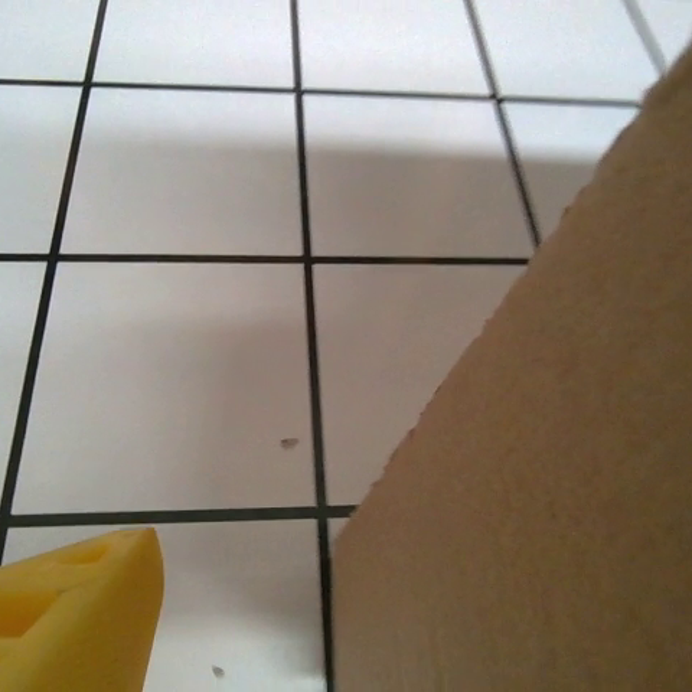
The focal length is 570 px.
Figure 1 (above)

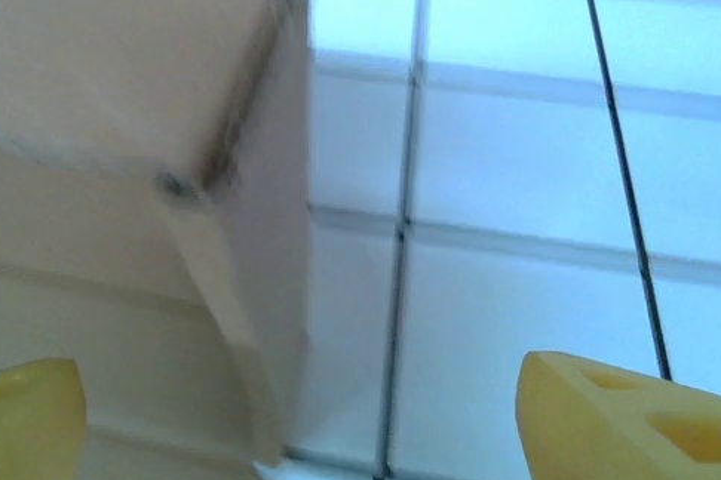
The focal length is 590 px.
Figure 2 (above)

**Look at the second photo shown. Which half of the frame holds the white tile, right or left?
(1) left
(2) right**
(2)

